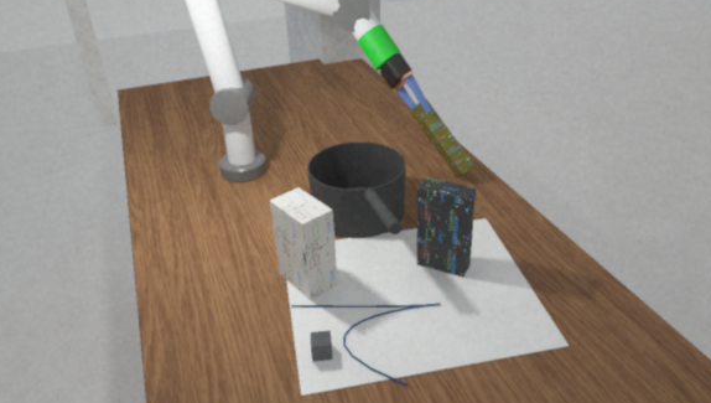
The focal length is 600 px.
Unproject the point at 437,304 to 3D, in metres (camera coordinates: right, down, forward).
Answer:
(0.141, 0.175, 1.029)

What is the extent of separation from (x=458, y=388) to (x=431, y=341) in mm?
97

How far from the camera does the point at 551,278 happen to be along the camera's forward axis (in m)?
1.079

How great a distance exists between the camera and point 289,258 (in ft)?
3.476

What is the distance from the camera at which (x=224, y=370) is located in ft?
3.076

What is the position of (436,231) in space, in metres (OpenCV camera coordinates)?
(0.144, 0.052, 1.063)

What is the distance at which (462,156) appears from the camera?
1335mm

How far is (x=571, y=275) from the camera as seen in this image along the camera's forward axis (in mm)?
1082

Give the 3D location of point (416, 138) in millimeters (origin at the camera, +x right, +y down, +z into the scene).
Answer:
(161, -166, 1564)

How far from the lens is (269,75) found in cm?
198.9

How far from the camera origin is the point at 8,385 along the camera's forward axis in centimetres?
192.5

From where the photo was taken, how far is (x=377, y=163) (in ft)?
4.323

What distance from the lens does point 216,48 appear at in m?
1.258

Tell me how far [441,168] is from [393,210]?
0.918 ft

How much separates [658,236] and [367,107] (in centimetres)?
142.9
